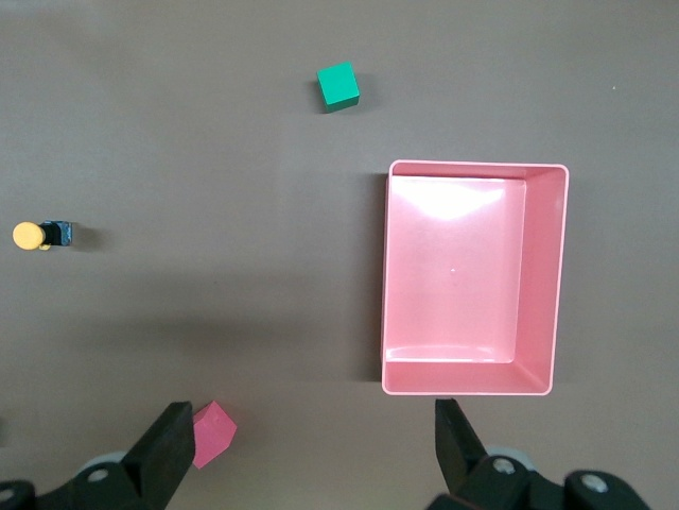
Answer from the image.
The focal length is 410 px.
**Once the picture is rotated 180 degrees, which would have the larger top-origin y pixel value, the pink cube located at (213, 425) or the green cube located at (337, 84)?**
the green cube

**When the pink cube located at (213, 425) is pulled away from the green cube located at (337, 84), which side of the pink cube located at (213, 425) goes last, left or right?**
right

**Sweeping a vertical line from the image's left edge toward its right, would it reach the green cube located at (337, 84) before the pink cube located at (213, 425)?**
no

